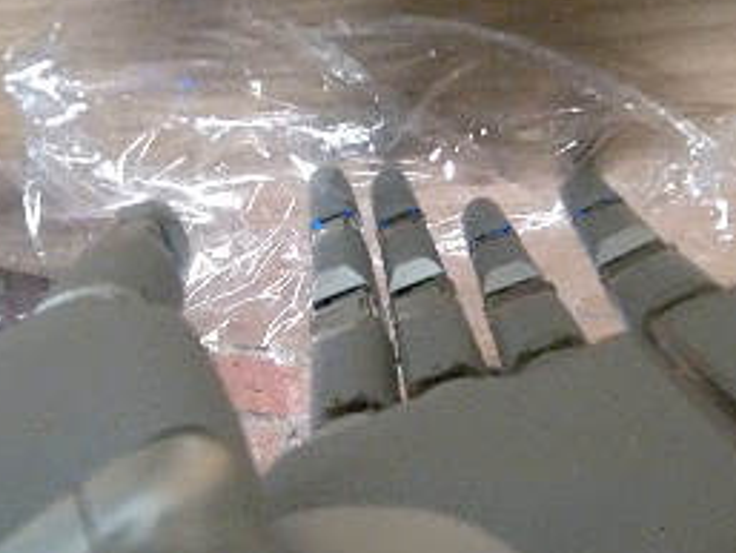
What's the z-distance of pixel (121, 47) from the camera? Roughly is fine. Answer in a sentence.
From the viewpoint of this photo, pixel (121, 47) is 6 inches away.
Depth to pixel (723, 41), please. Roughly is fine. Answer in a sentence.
Measured from the camera, pixel (723, 41) is 5 inches away.
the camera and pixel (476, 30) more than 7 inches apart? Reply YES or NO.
NO
